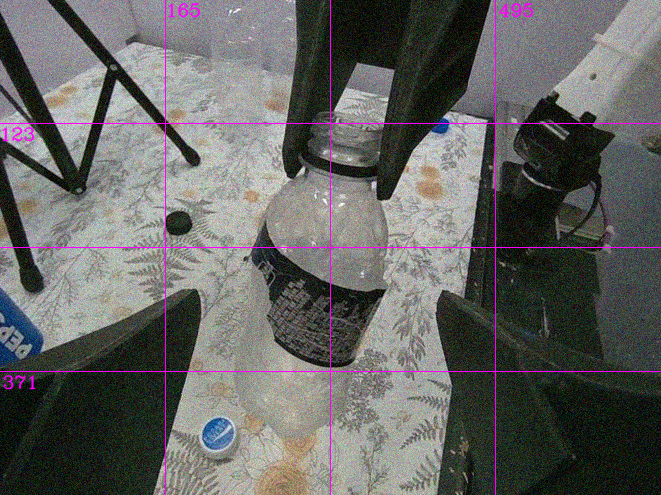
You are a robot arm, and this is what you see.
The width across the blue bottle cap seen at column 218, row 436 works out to 3.0 cm.
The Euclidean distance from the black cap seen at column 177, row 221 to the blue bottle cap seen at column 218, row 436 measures 25.3 cm.
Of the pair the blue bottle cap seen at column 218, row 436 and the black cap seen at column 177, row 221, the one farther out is the black cap.
